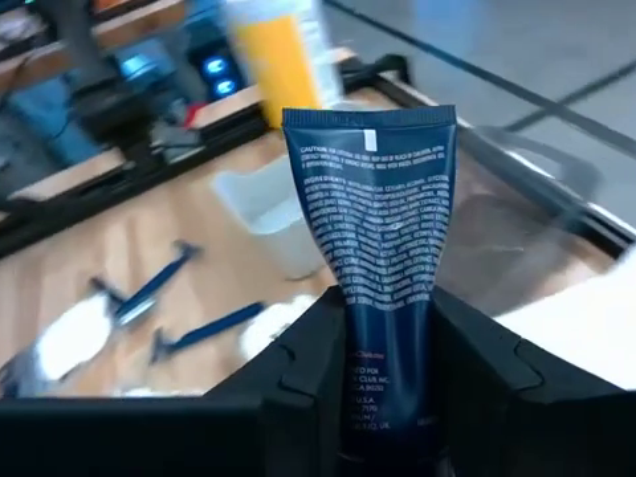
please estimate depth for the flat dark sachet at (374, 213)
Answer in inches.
3.6 in

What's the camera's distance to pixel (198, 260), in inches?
20.4 in

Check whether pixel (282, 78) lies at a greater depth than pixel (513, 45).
no

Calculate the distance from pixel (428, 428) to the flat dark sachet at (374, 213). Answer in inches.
1.8 in

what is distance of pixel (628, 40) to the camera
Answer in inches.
83.6 in

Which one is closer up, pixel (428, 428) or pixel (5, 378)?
pixel (428, 428)

